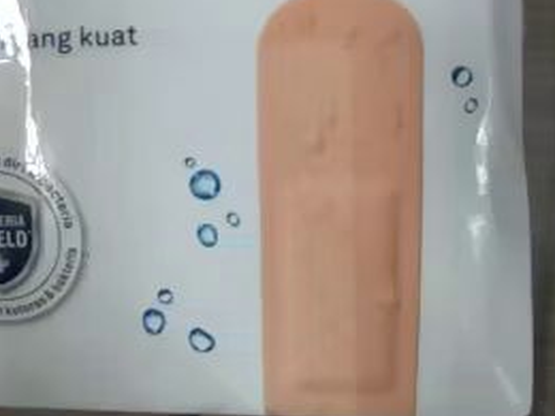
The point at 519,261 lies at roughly 9 cm from the camera.
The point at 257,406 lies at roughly 9 cm from the camera.
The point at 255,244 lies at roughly 9 cm from the camera.
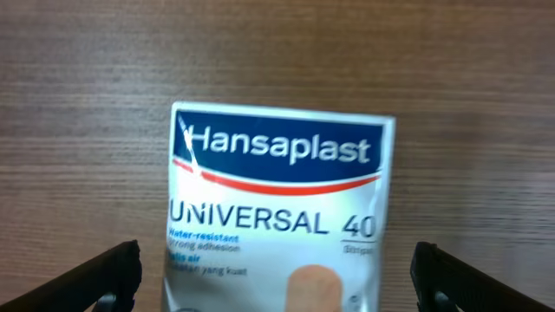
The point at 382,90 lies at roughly 14 cm from the camera.
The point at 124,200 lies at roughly 14 cm from the camera.
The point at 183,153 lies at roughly 10 cm from the camera.
